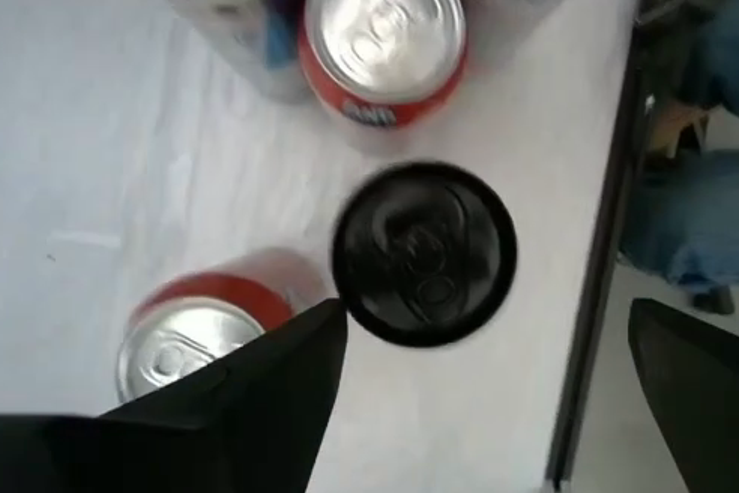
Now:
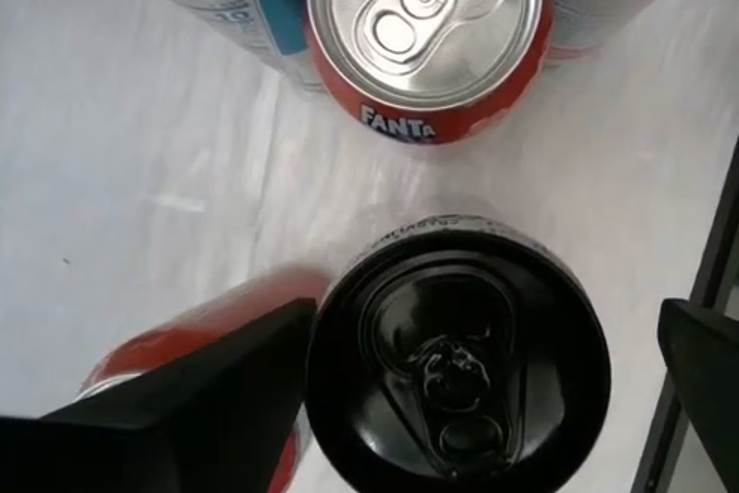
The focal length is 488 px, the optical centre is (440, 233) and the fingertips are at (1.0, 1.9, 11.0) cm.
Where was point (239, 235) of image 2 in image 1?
[217, 228]
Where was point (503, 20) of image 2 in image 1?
[439, 42]
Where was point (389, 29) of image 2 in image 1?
[362, 45]
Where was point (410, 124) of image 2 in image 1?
[379, 111]
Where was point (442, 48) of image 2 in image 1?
[398, 60]
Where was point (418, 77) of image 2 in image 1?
[382, 79]
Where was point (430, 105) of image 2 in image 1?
[391, 99]
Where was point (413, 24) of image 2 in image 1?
[379, 43]
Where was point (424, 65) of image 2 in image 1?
[386, 71]
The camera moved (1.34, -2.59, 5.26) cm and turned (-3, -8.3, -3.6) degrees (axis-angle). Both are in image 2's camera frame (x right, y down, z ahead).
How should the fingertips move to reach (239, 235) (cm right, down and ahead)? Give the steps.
Match in image 1: (217, 228)
Lens distortion: small
Corrected for the turn = (217, 228) rotated by (3, 8.3, 3.6) degrees = (299, 192)
Shift in x = 299 - 239 = 60 px
Pixels from centre = 299 - 440 = -141 px
Depth = (focal length × move right - pixels from centre × move ahead) / shift = (488 × 1.34 - (-141) × 5.26) / 60 = (653.92 - (-741.66)) / 60 = 1395.58 / 60 = 23.3 cm
Right of the camera = (x - centre x) × depth / focal length = (239 - 440) × 23.3 / 488 = -9.6 cm
Down from the camera = (y - centre y) × depth / focal length = (235 - 233) × 23.3 / 488 = 0.1 cm
From the fingertips = (right, down, depth) - fingertips = (-9.6, 0.1, 23.3) - (1.0, 1.9, 11.0) = (-10.6, -1.8, 12.3) cm
If I closed now, would that point be between the fingertips? no
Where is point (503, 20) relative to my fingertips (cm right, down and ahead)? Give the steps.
Match in image 1: (439, 42)
Lens distortion: small
Corrected for the turn = (439, 42) rotated by (3, 8.3, 3.6) degrees = (524, 12)
Shift in x = 524 - 503 = 21 px
Pixels from centre = 524 - 440 = 84 px
Depth = (focal length × move right - pixels from centre × move ahead) / shift = (488 × 1.34 - 84 × 5.26) / 21 = (653.92 - 441.84) / 21 = 212.08 / 21 = 10.1 cm
Right of the camera = (x - centre x) × depth / focal length = (503 - 440) × 10.1 / 488 = 1.3 cm
Down from the camera = (y - centre y) × depth / focal length = (20 - 233) × 10.1 / 488 = -4.4 cm
From the fingertips = (right, down, depth) - fingertips = (1.3, -4.4, 10.1) - (1.0, 1.9, 11.0) = (0.3, -6.3, -0.9) cm
If I closed now, would that point be between the fingertips? no
